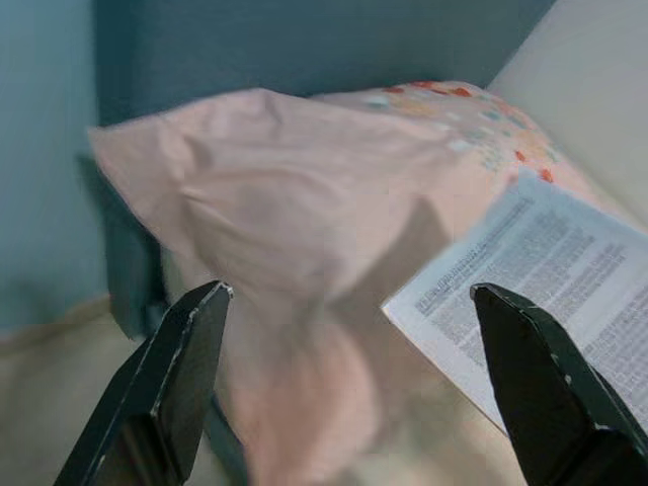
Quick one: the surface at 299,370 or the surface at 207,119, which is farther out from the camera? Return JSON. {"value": "surface at 207,119"}
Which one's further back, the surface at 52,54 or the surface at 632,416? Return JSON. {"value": "surface at 52,54"}
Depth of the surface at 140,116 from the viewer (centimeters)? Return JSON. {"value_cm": 39.6}
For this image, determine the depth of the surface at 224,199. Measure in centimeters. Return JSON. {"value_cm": 38.1}
